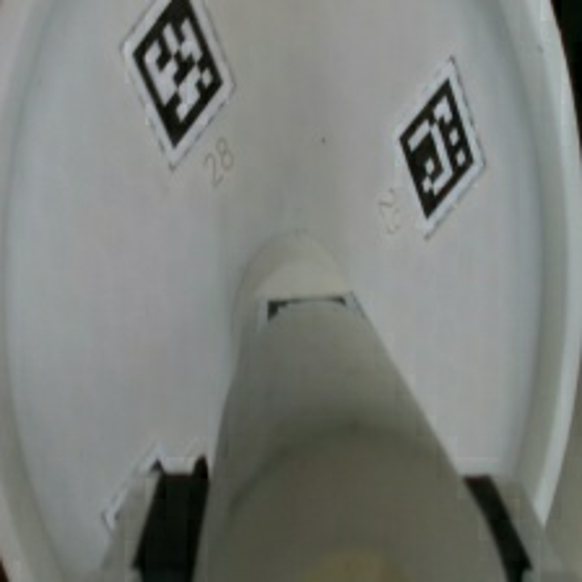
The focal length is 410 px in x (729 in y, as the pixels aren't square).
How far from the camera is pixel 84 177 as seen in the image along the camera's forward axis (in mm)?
129

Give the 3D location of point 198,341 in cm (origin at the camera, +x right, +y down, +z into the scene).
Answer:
(-3.3, 1.1, 14.2)

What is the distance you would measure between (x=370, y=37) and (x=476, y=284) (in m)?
0.065

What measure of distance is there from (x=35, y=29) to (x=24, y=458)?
78 millimetres

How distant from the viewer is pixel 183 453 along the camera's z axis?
5.77 inches

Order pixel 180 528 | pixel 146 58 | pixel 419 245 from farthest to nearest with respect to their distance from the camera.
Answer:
pixel 419 245, pixel 146 58, pixel 180 528

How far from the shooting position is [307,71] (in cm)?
13.4

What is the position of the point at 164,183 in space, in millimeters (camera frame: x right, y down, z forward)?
(-42, -19, 133)

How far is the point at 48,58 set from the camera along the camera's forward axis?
0.121 metres

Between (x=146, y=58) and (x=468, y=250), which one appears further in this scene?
(x=468, y=250)

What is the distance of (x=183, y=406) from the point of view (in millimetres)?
144

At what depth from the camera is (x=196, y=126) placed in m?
0.132

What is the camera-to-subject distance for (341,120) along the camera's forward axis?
0.138 m

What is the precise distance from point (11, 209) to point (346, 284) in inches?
4.27

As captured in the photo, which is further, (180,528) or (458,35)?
(458,35)

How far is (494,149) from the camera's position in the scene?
0.146 meters

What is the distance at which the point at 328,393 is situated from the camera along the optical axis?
0.222 ft

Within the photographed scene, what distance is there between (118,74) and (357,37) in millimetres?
76

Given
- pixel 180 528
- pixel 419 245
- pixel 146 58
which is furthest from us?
pixel 419 245

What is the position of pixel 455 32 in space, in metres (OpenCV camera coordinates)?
(0.054, -0.048, 0.139)

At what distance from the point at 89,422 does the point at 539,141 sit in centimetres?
16.4

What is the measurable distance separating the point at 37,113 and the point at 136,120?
0.028 metres

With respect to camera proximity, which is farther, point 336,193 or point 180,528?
point 336,193
